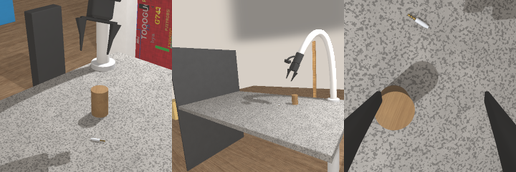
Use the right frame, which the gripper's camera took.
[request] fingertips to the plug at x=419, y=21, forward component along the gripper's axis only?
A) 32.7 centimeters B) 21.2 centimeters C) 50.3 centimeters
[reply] B
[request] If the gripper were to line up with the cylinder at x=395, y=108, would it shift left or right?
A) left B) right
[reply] A
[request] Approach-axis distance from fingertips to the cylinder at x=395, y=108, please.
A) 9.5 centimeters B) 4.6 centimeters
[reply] A
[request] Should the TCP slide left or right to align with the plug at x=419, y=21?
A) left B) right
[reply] A
